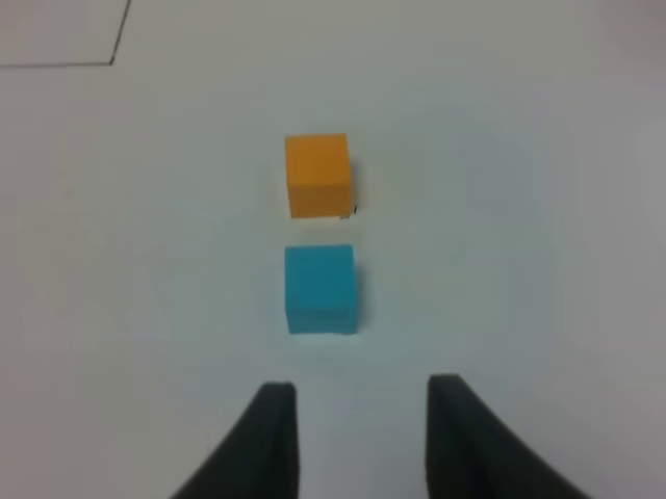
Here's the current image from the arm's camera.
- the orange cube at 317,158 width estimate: 40 mm
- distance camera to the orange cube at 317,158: 406 mm
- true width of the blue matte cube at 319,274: 40 mm
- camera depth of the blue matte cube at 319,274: 363 mm
